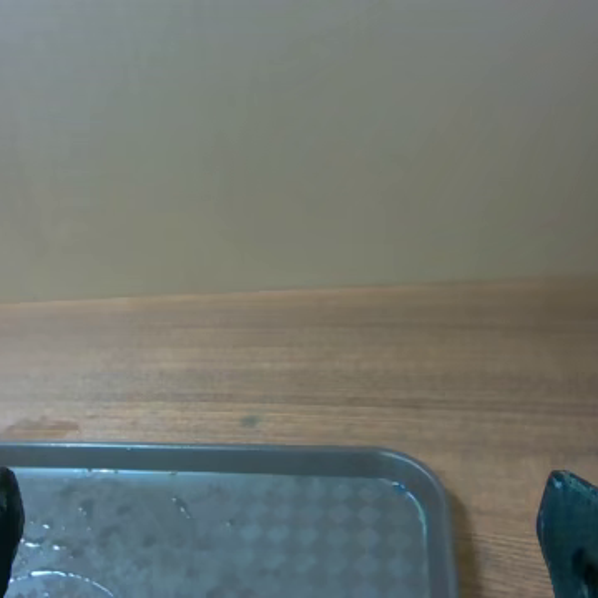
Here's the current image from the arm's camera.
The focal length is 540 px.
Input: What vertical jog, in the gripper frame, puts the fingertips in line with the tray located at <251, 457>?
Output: down by 18.4 cm
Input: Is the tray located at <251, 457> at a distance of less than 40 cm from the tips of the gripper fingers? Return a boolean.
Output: true
